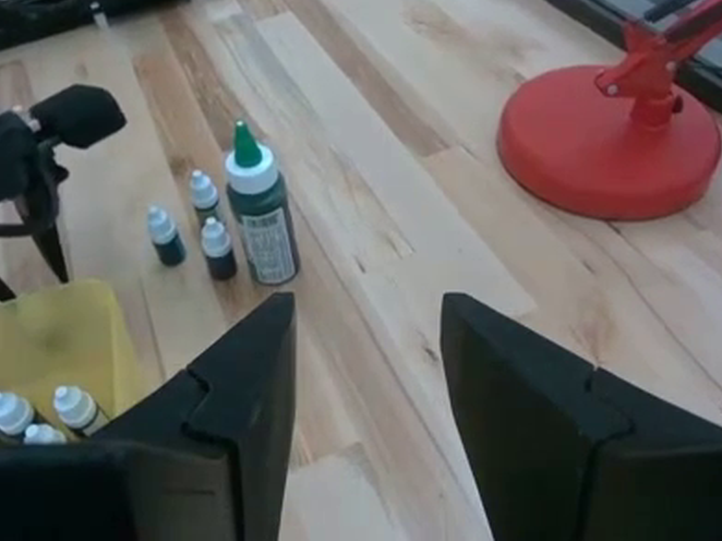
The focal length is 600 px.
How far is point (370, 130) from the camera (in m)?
0.49
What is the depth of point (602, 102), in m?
0.44
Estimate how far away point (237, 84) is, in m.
0.56
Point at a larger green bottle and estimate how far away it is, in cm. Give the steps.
Pixel: (257, 215)
Edge pixels: (231, 207), (284, 198)
Size in the image = √((284 − 231)² + (207 − 198)²) = 54 px
Real size ≈ 3.1 cm
Distance from the camera = focal length × real size ÷ size in the image = 600 × 3.1 ÷ 54 = 34.4 cm
